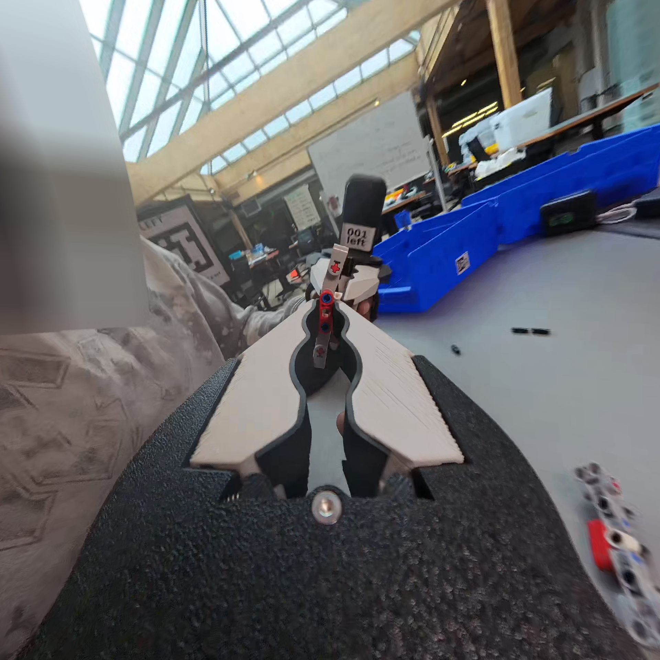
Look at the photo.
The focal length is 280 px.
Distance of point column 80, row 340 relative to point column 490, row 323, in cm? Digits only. 43.8
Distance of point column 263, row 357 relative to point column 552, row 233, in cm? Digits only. 63.0
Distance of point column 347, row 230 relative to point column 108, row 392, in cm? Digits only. 29.2
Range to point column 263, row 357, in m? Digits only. 0.095
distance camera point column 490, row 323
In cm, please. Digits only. 35.1
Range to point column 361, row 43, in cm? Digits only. 435.2
